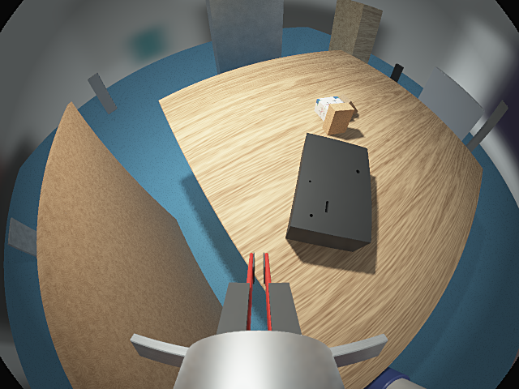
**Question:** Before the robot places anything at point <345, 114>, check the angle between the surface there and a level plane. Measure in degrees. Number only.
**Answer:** 89

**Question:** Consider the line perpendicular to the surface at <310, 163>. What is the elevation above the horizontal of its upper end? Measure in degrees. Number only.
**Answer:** 90

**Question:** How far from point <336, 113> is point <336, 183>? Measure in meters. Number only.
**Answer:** 0.210

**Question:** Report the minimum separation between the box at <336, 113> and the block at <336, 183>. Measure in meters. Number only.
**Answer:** 0.091

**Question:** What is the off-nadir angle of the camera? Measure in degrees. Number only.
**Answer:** 28

